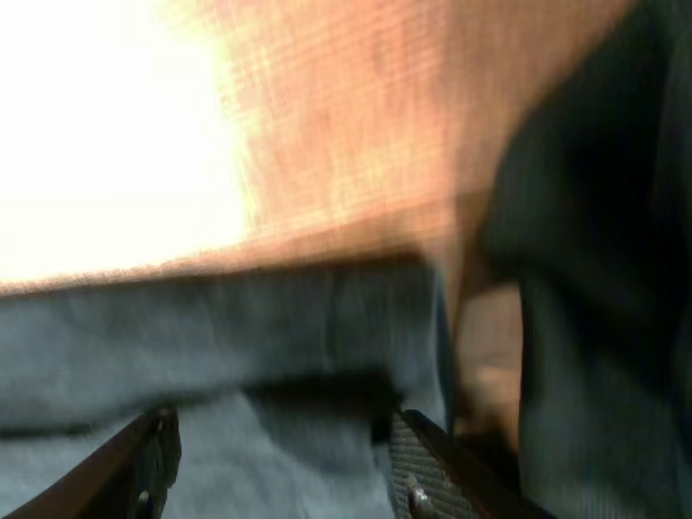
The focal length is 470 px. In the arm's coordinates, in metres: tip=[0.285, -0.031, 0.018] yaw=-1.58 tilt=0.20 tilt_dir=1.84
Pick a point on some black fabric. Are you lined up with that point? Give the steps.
Black fabric: at (616, 231)
Where the gripper would land: (304, 349)
Gap right in the picture ~ 0.053 m
Gap up in the picture ~ 0.043 m
Picture right, in the arm's axes = (cos(yaw), sin(yaw)) = (cos(-1.58), sin(-1.58)) = (-0.009, -1.000)
Picture up, in the arm's axes = (-sin(yaw), cos(yaw)) = (1.000, -0.009)
Move = gap right * picture right + gap up * picture up = 0.053 * (-0.009, -1.000) + 0.043 * (1.000, -0.009) = (0.043, -0.053) m
Goal = tip + move = (0.285, -0.031) + (0.043, -0.053) = (0.328, -0.084) m
Distance to move = sqrt(0.043**2 + (-0.053)**2) = 0.068 m
Lined up (within 0.02 m)? 0.068 >= 0.02, so no
